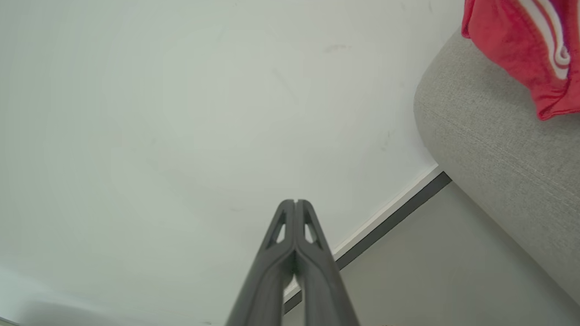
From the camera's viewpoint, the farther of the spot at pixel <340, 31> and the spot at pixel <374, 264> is the spot at pixel <374, 264>.
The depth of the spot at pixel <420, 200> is 0.677 metres.
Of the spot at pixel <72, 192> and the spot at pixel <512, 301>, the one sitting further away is the spot at pixel <72, 192>.
